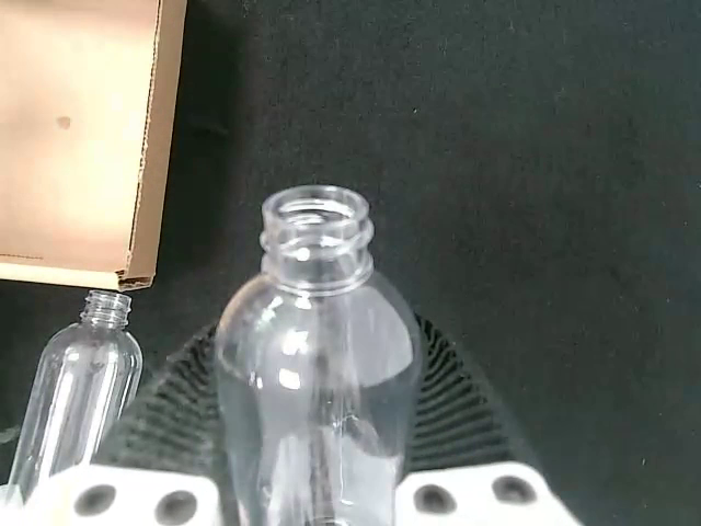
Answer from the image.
Estimate how far from the lens the spot at pixel column 172, row 195 is.

The spot at pixel column 172, row 195 lies at roughly 9.8 inches from the camera.

Which is closer to where the photo was taken from, the spot at pixel column 546, row 450 or the spot at pixel column 483, row 506?

For the spot at pixel column 546, row 450 versus the spot at pixel column 483, row 506, closer to the camera is the spot at pixel column 483, row 506.

How far back from the lens is the spot at pixel column 192, row 152?

From the lens, the spot at pixel column 192, row 152 is about 9.9 inches away.

Tell me the distance from the viewpoint to the spot at pixel column 244, row 29.

The spot at pixel column 244, row 29 sits 10.0 inches from the camera.

